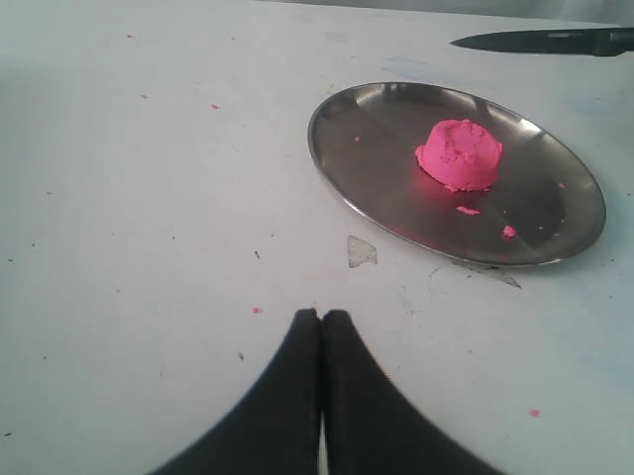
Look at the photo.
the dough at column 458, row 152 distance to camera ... 41 cm
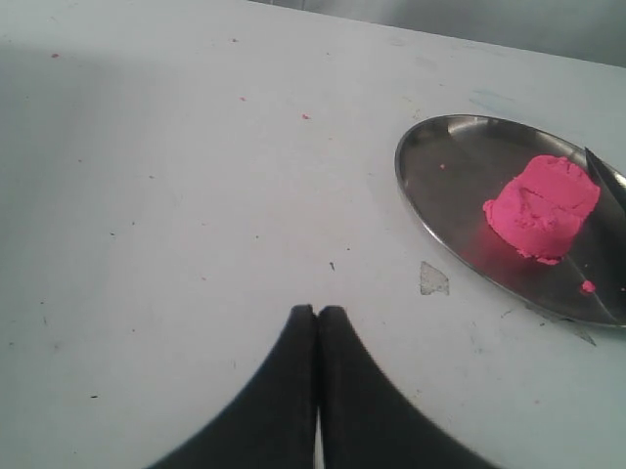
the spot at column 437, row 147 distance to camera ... 47 cm
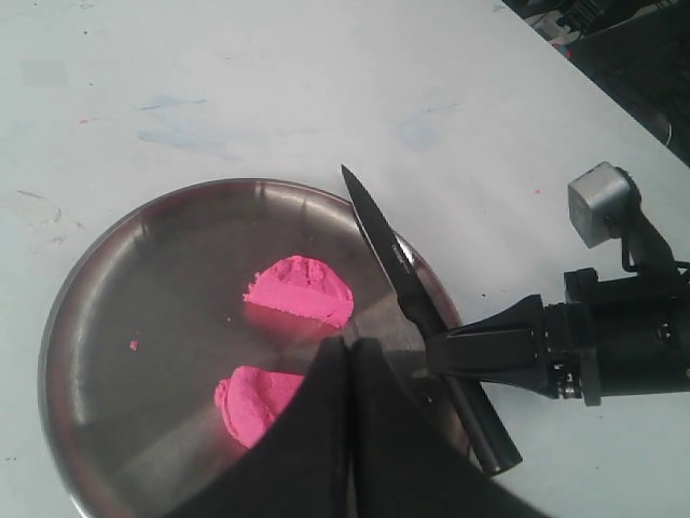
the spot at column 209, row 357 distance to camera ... 32 cm
